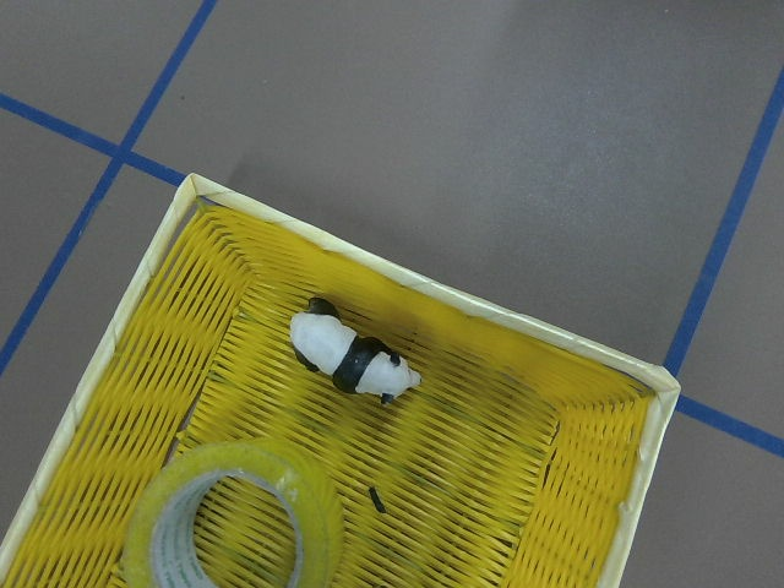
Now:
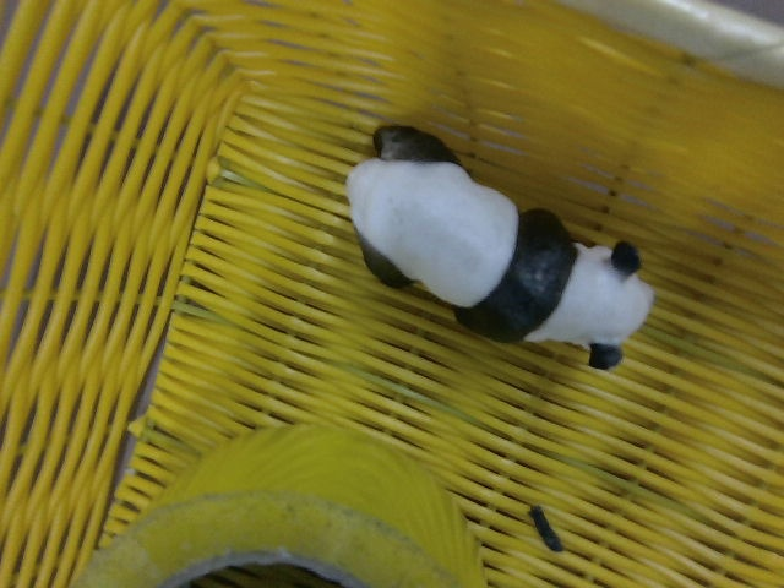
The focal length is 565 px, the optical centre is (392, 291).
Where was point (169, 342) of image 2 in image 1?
[203, 393]
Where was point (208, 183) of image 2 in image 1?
[232, 318]
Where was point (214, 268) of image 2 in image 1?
[230, 358]
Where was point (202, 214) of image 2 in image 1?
[228, 332]
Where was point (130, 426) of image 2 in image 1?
[177, 434]
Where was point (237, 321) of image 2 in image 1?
[237, 384]
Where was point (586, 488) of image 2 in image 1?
[398, 478]
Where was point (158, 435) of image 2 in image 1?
[190, 440]
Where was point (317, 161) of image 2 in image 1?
[283, 311]
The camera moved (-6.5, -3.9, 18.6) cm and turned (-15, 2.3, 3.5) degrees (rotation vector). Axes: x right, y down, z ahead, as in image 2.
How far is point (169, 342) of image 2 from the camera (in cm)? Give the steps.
Match in image 1: (203, 393)
Lens distortion: small
Without the rotation = (203, 393) rotated by (15, -2.3, -3.5) degrees = (183, 256)
Shift in y = 256 - 342 = -86 px
Pixels from centre = 256 - 291 = -35 px
Depth = (focal length * move down - pixels from centre * move ahead) / shift = (565 * (-3.9) - (-35) * 18.6) / (-86) = (-2203.5 - (-651)) / (-86) = -1552.5 / (-86) = 18.1 cm
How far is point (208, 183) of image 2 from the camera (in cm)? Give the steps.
Match in image 1: (232, 318)
Lens distortion: small
Without the rotation = (232, 318) rotated by (15, -2.3, -3.5) degrees = (201, 179)
Shift in x = 201 - 208 = -7 px, too small to triangulate
Depth by eye ≈ 17.3 cm
